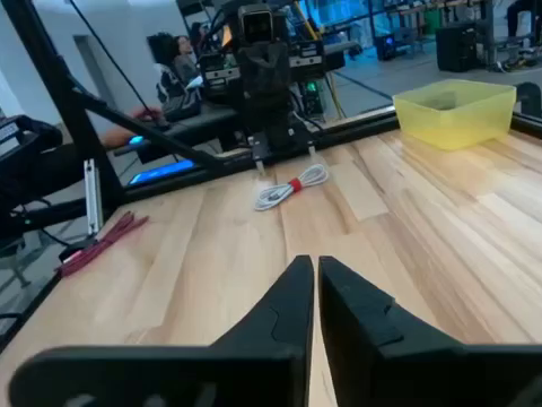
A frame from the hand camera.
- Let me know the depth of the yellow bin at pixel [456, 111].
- 53 cm
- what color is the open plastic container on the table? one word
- Yellow
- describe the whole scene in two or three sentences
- A black gripper points out over a light wooden table inside a dark frame, with a white cable bundle, a dark red cable bundle and a translucent container on it. Behind the frame there's robot equipment with wires, and a seated person. The room looks like a lab or workshop with more gear in the back.
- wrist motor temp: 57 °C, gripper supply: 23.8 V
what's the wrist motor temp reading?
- The wrist motor temp is 57 °C.
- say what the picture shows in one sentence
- A gripper's view over a wooden tabletop with bundled cables and a plastic container, with a robot rig and a person in the background.
